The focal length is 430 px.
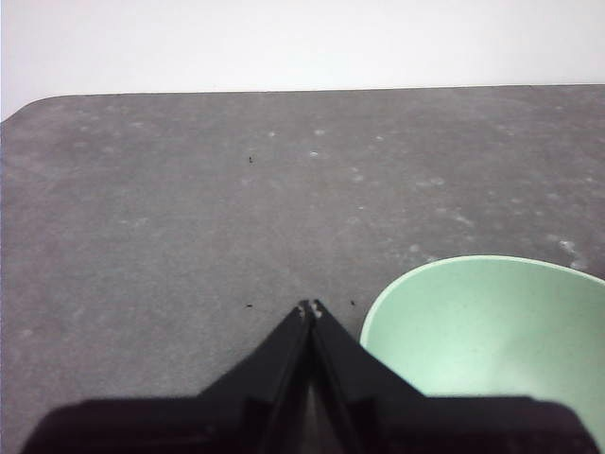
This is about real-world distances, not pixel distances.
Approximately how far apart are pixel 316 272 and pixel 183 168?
0.24m

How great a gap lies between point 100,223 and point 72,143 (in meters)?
0.22

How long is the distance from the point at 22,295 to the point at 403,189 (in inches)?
13.86

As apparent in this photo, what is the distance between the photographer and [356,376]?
0.09 metres

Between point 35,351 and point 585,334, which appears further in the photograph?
point 35,351

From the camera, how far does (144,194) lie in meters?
0.44

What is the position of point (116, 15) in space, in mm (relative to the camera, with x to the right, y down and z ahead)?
(-306, -336, 684)

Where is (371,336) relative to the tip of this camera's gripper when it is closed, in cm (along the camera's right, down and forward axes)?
(2.7, 2.1, 5.5)

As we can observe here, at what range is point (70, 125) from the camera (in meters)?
0.61

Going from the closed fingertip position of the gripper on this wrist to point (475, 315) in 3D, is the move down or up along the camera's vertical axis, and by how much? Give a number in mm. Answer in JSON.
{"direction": "down", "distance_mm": 22}

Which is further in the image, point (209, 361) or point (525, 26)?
point (525, 26)

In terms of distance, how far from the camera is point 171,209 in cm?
41.8

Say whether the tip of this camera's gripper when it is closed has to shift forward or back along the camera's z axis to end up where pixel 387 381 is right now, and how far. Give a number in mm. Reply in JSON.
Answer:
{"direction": "back", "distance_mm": 49}

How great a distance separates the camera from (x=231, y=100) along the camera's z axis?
719 millimetres

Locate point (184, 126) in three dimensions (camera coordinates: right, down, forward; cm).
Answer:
(-17.7, -14.4, 61.1)

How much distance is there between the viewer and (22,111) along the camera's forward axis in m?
0.67

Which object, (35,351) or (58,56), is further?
(58,56)

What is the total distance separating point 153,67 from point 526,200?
2.019 feet

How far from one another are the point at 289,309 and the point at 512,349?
0.14 metres

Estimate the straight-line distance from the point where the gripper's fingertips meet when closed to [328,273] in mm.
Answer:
205

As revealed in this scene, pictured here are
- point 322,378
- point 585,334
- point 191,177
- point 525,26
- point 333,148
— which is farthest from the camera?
point 525,26

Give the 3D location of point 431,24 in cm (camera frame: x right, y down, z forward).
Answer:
(20.9, -34.9, 73.9)

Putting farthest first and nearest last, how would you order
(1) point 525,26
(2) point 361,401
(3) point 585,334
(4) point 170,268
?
(1) point 525,26, (4) point 170,268, (3) point 585,334, (2) point 361,401

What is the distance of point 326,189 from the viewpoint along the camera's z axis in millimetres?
455

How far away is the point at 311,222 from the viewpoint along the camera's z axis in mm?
400

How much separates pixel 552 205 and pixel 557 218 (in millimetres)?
24

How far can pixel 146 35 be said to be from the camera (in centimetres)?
70.4
